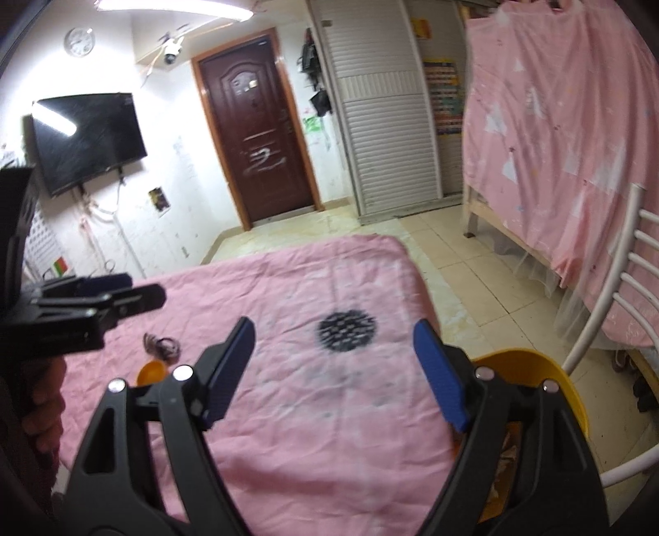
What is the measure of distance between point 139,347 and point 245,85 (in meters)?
2.686

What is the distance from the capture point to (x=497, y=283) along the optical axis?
3.921 ft

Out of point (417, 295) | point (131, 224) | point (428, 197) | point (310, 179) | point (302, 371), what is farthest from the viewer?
point (310, 179)

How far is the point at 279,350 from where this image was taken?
0.215 meters

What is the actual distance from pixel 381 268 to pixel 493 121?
134.7 centimetres

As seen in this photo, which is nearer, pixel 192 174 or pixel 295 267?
pixel 295 267

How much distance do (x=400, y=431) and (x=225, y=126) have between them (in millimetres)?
2800

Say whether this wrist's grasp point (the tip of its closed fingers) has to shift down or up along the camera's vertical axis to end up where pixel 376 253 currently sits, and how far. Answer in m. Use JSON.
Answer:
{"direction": "up", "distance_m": 0.045}

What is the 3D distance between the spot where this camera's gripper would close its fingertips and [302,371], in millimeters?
85

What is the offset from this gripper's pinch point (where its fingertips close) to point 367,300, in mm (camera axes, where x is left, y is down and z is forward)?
(-32, 3, 116)

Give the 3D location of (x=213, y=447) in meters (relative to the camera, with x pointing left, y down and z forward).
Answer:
(0.090, 0.140, 0.135)

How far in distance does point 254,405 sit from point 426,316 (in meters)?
0.172

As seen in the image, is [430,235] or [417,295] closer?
[417,295]

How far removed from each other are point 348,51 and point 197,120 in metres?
1.634

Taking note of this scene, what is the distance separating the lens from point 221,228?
267.7 centimetres

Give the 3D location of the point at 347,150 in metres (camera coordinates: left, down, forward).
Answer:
(-0.111, -0.843, 1.825)

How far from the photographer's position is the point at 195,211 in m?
2.196

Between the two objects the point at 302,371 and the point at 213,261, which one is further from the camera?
the point at 213,261

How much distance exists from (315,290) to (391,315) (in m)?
0.094

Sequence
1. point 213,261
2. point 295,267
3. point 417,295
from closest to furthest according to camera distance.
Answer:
point 417,295 < point 295,267 < point 213,261

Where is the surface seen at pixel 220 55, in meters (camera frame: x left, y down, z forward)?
(1.167, -2.118, 1.780)

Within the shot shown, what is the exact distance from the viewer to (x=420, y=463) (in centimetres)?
10.9

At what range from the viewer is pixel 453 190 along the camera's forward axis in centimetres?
210.3

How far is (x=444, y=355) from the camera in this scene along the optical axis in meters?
0.084

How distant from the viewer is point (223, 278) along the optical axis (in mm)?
344

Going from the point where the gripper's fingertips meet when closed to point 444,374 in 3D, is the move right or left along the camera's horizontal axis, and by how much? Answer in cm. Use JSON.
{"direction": "right", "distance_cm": 3.9}

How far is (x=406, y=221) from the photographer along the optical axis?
206.4 cm
